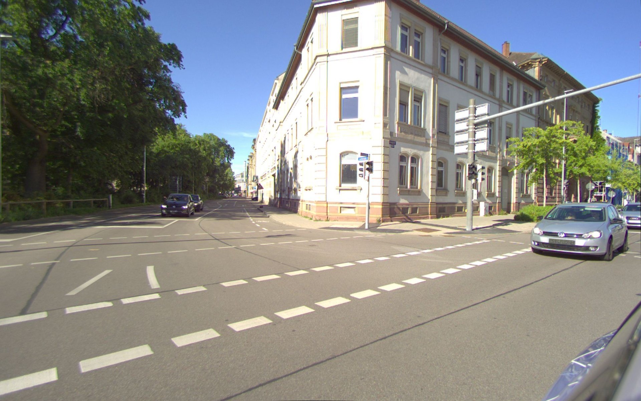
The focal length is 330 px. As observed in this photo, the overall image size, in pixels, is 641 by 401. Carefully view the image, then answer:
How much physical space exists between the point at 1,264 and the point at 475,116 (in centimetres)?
1759

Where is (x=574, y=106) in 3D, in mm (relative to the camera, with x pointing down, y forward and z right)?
(-10185, 39086, 30472)

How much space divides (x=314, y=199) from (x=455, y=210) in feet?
34.0

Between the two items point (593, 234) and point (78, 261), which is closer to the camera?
point (78, 261)

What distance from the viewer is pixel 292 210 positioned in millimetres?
28926

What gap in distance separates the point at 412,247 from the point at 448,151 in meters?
14.5

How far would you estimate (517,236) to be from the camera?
1379cm

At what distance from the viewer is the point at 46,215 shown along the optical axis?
18.0 metres

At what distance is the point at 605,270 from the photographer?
23.5ft

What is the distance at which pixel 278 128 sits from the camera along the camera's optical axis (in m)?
40.6

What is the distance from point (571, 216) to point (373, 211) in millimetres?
9140

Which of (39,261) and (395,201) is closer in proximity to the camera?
(39,261)

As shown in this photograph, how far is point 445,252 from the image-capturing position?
918 cm

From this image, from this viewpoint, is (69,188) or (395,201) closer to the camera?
(395,201)

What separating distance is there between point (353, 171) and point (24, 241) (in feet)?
47.0

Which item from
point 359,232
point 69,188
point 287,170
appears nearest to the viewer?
point 359,232

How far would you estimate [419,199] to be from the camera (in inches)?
796

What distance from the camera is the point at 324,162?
19157mm

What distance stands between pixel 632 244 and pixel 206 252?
1365cm

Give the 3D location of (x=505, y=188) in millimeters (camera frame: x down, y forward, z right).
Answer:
(-661, 29203, 16702)

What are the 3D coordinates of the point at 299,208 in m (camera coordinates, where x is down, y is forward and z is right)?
(0.91, 26.46, -1.34)

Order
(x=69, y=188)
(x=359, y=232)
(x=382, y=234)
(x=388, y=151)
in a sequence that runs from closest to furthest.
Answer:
1. (x=382, y=234)
2. (x=359, y=232)
3. (x=388, y=151)
4. (x=69, y=188)

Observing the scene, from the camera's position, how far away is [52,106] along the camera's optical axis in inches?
882
